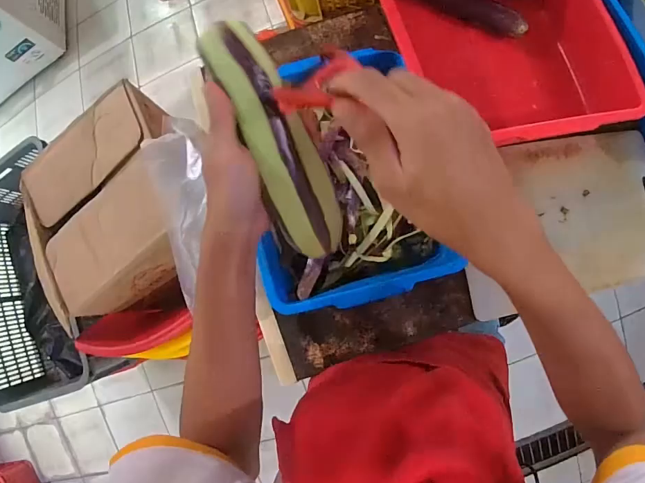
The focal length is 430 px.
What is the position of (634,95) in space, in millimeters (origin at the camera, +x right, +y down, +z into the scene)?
(408, -212, 435)

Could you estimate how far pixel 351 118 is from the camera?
0.262 meters

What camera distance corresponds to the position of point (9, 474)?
4.986 ft

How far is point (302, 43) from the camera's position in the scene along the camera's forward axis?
2.034 ft

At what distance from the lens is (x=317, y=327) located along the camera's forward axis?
577 millimetres

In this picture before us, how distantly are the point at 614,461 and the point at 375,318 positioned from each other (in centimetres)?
37.4

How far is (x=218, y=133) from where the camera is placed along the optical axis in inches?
11.96

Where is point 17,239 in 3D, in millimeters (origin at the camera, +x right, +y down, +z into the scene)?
(-955, -39, 1089)

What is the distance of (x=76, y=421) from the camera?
170.6 centimetres

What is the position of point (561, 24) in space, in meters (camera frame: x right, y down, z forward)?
(0.372, -0.366, 0.545)

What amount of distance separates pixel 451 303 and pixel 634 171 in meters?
0.369

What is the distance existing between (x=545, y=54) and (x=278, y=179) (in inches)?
20.48

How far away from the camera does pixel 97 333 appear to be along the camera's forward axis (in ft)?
2.224

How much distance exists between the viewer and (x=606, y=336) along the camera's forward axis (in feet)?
0.804

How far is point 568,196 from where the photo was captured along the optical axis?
1.755 ft
